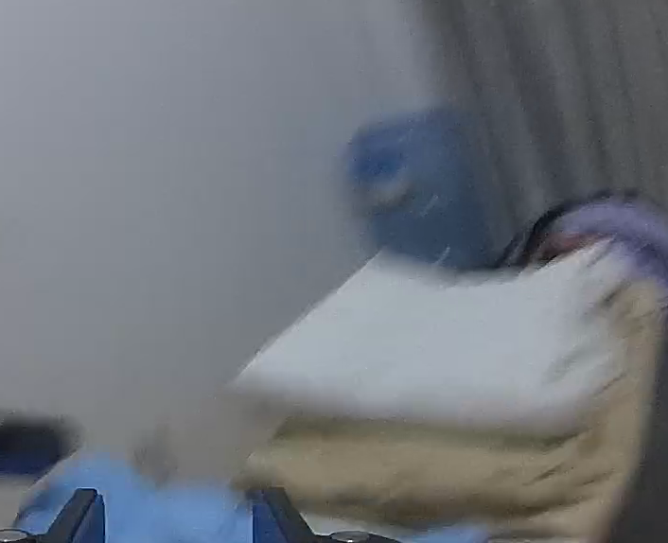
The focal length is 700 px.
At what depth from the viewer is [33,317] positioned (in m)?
0.948

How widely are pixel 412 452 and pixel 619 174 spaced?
1133 millimetres

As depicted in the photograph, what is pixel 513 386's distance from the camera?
0.350 metres

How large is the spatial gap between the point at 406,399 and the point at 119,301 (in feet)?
2.599

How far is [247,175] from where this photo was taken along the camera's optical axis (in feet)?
4.191

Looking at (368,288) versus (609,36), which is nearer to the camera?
(368,288)

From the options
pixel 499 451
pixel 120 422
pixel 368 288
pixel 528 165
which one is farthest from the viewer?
pixel 528 165

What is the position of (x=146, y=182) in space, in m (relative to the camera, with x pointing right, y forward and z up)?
(-0.301, 1.117, 0.148)

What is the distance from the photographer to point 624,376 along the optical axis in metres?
0.381

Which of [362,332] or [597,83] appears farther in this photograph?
[597,83]

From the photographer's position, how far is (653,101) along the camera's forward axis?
124.8 cm

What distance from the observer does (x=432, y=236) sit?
1.383 metres

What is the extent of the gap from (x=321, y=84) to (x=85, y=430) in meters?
0.843

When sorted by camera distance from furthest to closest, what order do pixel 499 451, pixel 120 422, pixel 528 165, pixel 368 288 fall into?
pixel 528 165, pixel 120 422, pixel 368 288, pixel 499 451

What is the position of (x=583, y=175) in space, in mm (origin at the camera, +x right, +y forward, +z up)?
(505, 1352, 195)

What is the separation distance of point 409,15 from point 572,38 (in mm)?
413

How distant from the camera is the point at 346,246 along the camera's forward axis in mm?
1465

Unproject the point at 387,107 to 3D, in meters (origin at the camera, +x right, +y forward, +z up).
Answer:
(0.130, 1.586, 0.372)

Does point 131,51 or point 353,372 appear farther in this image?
point 131,51

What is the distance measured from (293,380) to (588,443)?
16.7 centimetres

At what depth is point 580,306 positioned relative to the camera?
39.8 cm

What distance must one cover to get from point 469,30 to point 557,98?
231 millimetres

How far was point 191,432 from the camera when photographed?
1.142m
